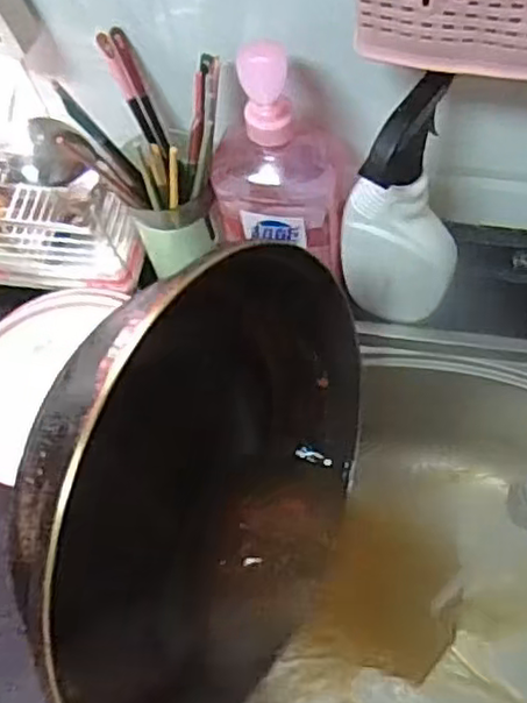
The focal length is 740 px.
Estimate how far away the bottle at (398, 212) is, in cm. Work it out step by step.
Edges: (418, 81), (417, 323)
Actual size ~ 18.6 cm
Size in the image = sqrt((418 - 417)**2 + (323 - 81)**2) = 242 px
Depth = focal length * actual size / size in the image = 740 * 18.6 / 242 = 56.9 cm
